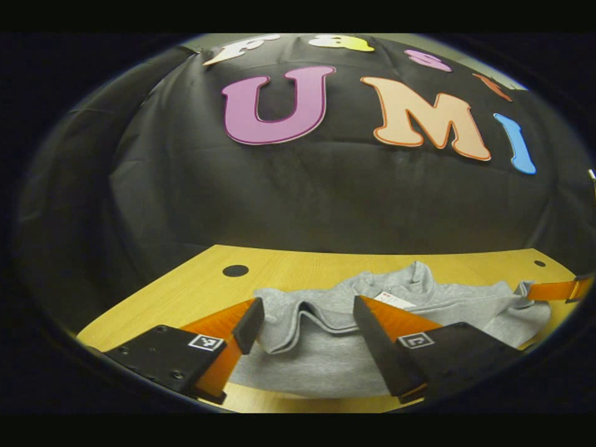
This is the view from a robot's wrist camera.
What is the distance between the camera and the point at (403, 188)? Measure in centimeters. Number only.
44.3
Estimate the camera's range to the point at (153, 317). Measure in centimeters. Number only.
23.5
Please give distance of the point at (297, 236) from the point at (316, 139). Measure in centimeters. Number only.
29.0
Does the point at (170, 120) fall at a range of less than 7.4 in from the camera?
No.
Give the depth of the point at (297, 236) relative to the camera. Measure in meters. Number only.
0.540
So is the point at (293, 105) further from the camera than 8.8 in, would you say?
Yes.
